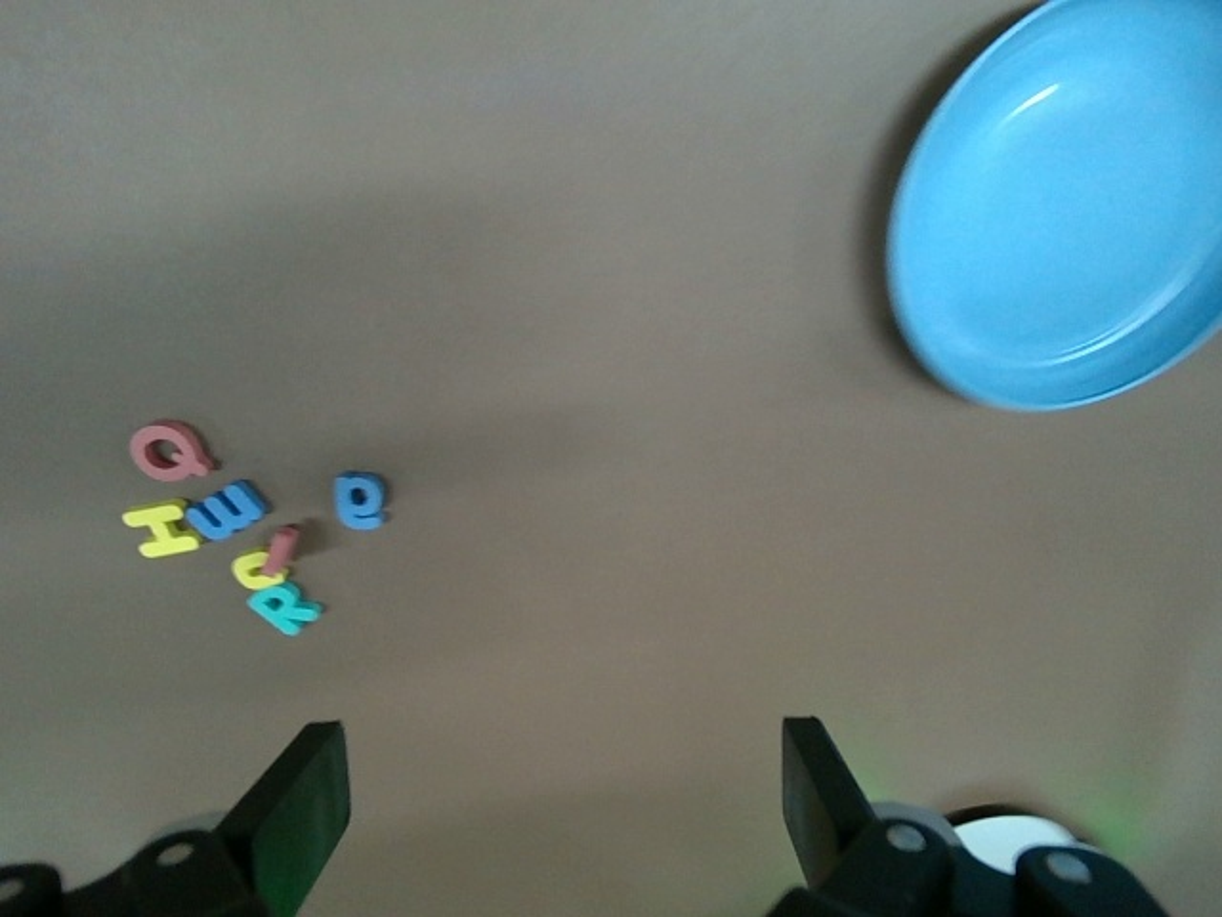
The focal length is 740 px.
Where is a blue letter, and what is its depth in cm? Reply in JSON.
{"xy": [235, 507], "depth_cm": 39.9}
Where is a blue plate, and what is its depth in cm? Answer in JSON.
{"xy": [1054, 247], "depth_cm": 37.3}
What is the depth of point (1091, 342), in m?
0.39
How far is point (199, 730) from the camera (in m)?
0.48
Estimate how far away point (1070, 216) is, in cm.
36.7
